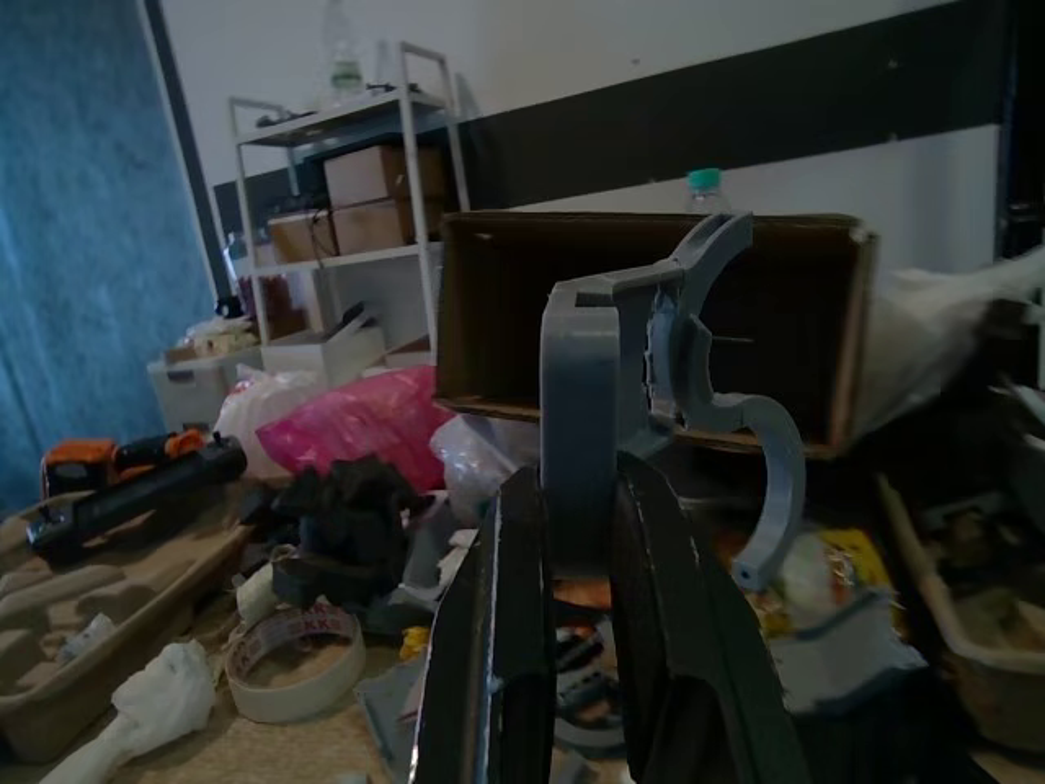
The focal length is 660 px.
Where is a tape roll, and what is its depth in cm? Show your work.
Pixel: (284, 703)
Edge pixels: (230, 682), (363, 645)
Span in pixels = √((363 - 230)² + (682 - 645)²) = 138 px
Real span ≈ 7.7 cm
Depth = focal length × real span / span in pixels = 660 × 7.7 / 138 = 36.8 cm
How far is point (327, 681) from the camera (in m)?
0.375
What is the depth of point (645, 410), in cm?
13.5
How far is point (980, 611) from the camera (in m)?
0.314
